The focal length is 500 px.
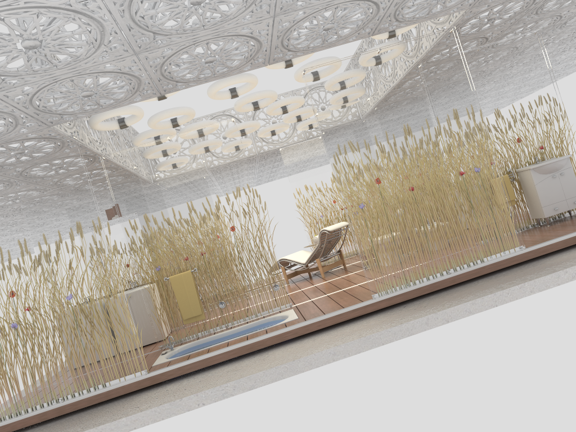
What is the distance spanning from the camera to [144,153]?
21.2 feet

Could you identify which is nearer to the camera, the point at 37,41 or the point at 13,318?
the point at 37,41

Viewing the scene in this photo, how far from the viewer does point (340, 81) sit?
5.44 m

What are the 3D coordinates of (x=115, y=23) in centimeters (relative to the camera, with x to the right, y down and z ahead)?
(-124, -138, 358)

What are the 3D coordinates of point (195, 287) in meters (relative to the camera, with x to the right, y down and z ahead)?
(-1.19, 0.91, 6.40)

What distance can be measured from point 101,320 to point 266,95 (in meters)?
4.13

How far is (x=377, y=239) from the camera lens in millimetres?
5400

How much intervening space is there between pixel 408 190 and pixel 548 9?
12.0 ft

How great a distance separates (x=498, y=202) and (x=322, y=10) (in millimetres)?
2837

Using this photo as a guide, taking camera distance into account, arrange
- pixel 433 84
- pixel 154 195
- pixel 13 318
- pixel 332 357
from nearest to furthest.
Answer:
pixel 332 357, pixel 13 318, pixel 433 84, pixel 154 195

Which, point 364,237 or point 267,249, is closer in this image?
point 364,237

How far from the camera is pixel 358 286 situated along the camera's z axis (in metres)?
6.53

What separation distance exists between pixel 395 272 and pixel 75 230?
3407 millimetres

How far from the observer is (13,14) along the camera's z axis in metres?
3.08

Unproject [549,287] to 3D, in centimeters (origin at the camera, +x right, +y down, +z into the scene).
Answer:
(253, 69, 483)

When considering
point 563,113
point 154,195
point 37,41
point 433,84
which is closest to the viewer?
point 37,41

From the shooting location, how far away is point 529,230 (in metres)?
6.72

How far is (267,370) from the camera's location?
4583 mm

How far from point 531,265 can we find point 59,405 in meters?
5.20

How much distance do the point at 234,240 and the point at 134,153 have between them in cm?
172

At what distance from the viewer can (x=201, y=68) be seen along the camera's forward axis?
497 centimetres

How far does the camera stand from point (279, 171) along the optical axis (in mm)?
16542

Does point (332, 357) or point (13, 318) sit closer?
point (332, 357)
